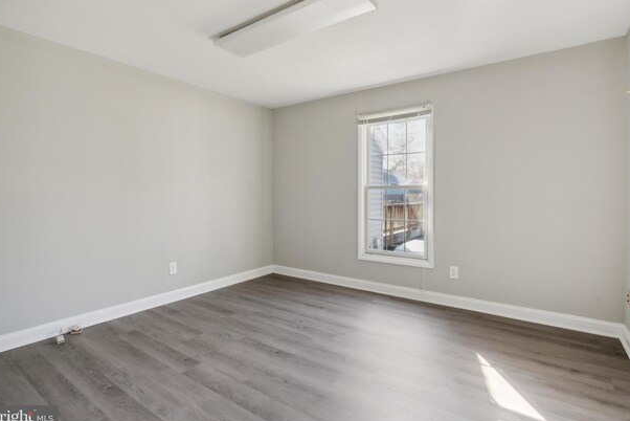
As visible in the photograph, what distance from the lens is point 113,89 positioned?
3.22 m

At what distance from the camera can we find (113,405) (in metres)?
1.92

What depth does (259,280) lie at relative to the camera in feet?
15.3

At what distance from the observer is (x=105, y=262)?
3212 mm

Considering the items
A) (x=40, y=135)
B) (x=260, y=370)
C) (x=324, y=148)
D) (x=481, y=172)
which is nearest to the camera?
(x=260, y=370)

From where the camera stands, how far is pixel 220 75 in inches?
141

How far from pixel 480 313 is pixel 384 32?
279 centimetres

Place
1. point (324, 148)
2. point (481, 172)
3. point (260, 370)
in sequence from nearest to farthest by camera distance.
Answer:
point (260, 370), point (481, 172), point (324, 148)

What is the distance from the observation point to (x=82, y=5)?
2280mm

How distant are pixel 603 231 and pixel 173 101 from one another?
4.43m

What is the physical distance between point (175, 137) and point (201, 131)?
37 centimetres

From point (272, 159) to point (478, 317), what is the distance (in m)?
3.47

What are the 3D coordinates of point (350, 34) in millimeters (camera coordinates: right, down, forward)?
(286, -1438, 2627)

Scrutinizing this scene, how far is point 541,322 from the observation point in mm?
2997

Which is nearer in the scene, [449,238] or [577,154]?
[577,154]

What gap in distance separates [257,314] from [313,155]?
7.51ft

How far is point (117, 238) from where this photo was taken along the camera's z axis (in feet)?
10.8

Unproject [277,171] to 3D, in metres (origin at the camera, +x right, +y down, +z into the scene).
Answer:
(-0.57, -0.60, 5.00)

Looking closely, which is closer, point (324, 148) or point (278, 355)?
point (278, 355)

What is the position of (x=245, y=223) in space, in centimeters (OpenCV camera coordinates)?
(-99, 19, 468)

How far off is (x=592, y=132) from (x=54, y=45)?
469 centimetres

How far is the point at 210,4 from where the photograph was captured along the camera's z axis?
7.40 feet

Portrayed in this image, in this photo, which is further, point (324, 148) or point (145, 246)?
point (324, 148)
